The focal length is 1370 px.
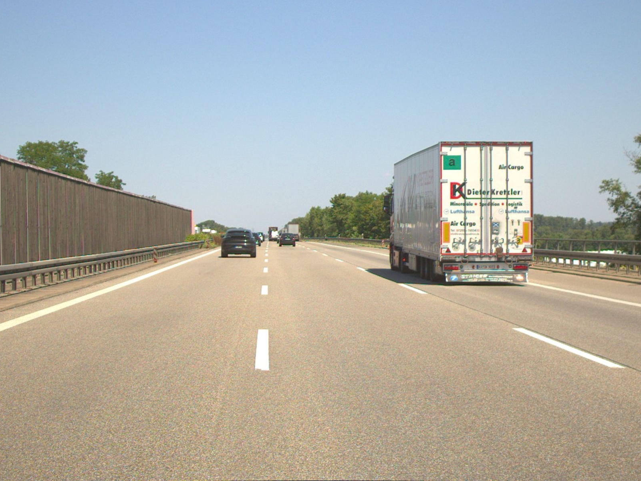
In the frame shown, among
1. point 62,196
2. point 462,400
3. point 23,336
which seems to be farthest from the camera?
point 62,196

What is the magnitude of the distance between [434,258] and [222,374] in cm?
2954

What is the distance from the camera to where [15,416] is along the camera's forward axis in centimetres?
1097

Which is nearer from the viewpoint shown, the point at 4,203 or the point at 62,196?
the point at 4,203

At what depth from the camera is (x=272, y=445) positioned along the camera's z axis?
9.57 metres

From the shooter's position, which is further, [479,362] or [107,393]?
[479,362]

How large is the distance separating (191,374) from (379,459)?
5.24m

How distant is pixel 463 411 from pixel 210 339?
7773 millimetres

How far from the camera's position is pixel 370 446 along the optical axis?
9717 mm

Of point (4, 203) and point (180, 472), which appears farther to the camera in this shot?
point (4, 203)

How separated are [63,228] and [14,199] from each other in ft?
27.0

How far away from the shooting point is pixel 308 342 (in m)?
18.2

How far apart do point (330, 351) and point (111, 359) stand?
272cm

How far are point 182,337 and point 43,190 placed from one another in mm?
22471

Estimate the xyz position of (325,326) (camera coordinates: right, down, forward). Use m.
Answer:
(0.08, 1.31, 20.99)

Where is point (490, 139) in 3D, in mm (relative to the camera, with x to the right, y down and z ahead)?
(4558, -2685, 36787)

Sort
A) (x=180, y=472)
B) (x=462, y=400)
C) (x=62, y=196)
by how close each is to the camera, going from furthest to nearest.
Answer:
1. (x=62, y=196)
2. (x=462, y=400)
3. (x=180, y=472)

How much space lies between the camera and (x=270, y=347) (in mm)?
17281

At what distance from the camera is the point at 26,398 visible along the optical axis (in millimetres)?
12134

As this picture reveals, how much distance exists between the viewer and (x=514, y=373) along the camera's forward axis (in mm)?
14253

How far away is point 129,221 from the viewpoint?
207 ft

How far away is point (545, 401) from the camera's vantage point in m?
11.9

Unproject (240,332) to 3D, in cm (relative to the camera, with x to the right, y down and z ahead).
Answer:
(-115, 132, 1974)
